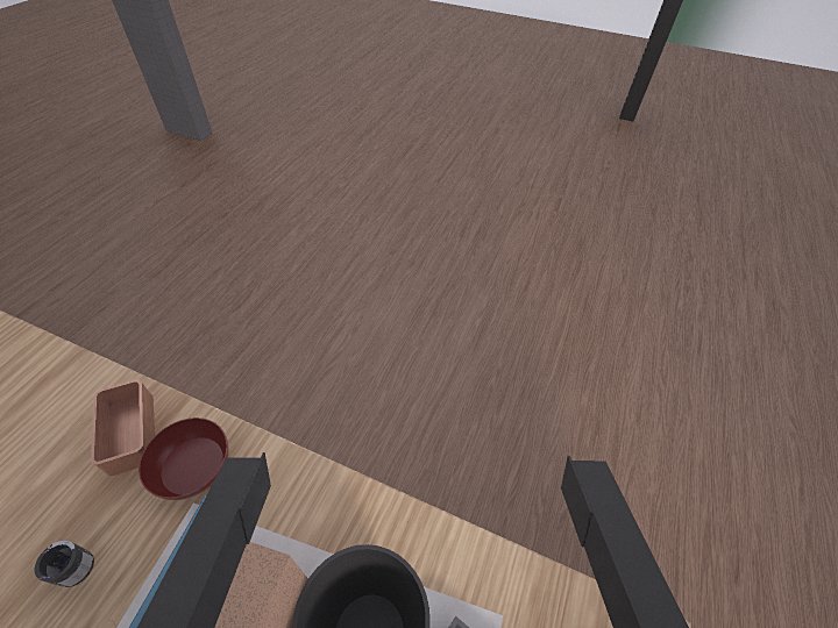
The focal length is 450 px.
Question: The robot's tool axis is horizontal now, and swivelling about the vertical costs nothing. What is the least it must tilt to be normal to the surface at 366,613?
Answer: roughly 90°

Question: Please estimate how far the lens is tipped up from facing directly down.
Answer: roughly 40°

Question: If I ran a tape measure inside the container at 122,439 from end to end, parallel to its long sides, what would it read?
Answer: roughly 0.08 metres

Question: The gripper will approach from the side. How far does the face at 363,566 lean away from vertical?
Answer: roughly 8°

